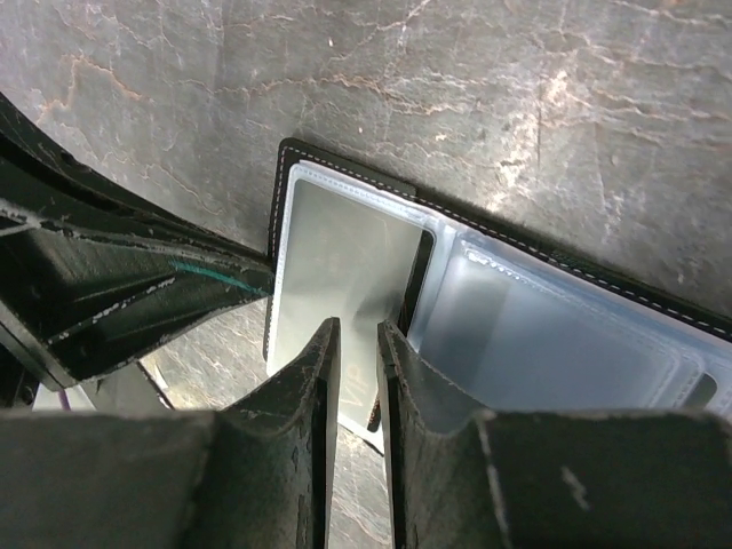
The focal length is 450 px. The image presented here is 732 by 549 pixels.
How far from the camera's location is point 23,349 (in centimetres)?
14.1

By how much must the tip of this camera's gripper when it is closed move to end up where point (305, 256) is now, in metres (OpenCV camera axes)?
(-0.019, -0.025, 0.016)

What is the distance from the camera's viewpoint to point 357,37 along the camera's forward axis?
136mm

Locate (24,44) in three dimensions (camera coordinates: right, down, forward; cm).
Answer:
(-23.1, -15.8, 30.3)

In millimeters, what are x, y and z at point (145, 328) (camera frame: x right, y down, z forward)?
(-83, 20, 169)

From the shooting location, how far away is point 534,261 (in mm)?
116

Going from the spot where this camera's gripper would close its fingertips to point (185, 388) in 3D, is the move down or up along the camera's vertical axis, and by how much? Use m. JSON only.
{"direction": "down", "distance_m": 0.053}

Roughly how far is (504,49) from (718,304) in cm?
7.6

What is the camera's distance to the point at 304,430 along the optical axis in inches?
2.53

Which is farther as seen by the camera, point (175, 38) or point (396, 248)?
point (175, 38)

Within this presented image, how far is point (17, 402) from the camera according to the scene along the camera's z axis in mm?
141

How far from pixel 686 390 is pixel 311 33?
0.481ft

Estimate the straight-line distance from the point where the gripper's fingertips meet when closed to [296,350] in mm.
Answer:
45

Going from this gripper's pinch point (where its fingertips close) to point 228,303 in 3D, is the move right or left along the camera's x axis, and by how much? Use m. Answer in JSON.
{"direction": "left", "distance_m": 0.052}

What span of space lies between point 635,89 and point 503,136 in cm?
3.0

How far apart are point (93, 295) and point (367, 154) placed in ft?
0.35

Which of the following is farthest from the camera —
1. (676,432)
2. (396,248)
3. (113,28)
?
(113,28)

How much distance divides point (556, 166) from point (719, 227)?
0.04 m

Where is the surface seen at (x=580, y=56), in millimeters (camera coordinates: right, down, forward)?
(49, -50, 100)

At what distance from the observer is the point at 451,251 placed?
13.0 centimetres

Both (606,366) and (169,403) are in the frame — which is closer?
(606,366)

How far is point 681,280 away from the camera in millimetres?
99

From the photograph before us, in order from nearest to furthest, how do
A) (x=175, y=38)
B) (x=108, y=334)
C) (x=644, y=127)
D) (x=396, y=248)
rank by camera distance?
1. (x=644, y=127)
2. (x=396, y=248)
3. (x=108, y=334)
4. (x=175, y=38)

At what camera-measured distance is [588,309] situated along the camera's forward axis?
110mm

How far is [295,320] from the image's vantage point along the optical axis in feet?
0.59

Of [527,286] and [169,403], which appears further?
[169,403]

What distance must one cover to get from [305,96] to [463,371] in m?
0.11
